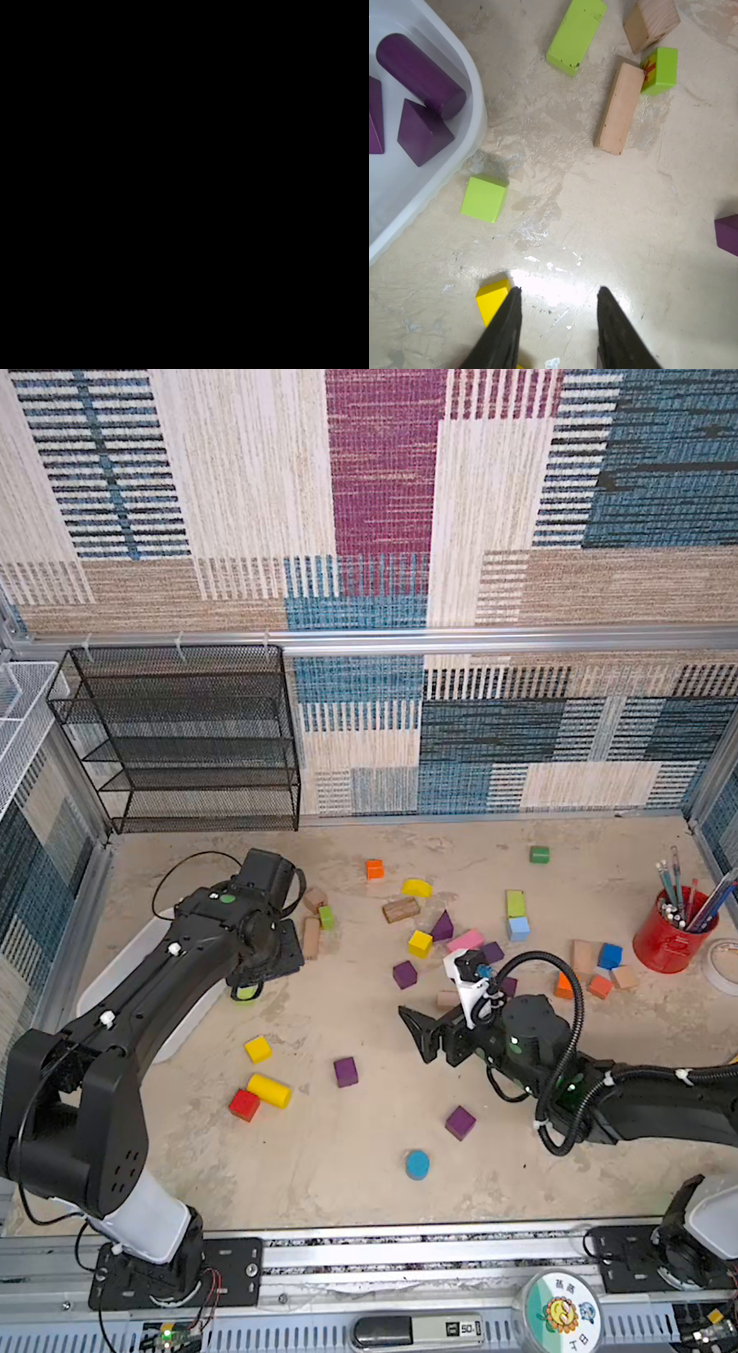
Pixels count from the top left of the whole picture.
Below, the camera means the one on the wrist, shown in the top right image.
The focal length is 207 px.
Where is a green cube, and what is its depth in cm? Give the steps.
Pixel: (484, 197)
Opposite edges: (466, 192), (502, 203)
Apparent size = sqrt((502 - 466)^2 + (203 - 192)^2) = 38 px
Physical size ≈ 3.0 cm
Depth = focal length * physical size / apparent size = 207 * 3.0 / 38 = 16.3 cm
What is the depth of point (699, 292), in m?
0.23
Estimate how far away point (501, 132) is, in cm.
19.3
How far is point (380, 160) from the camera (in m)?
0.18
